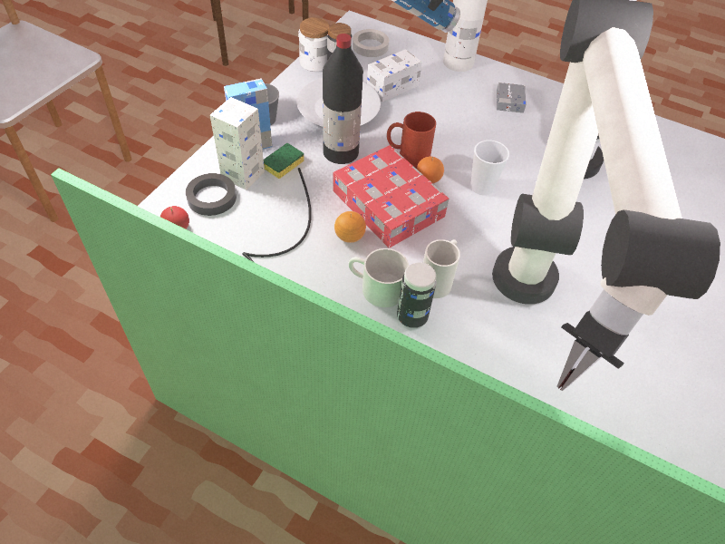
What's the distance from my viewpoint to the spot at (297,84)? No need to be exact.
171 cm
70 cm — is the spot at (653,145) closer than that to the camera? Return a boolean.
False
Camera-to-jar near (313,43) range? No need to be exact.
168 cm
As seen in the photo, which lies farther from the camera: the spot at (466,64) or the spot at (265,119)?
The spot at (466,64)
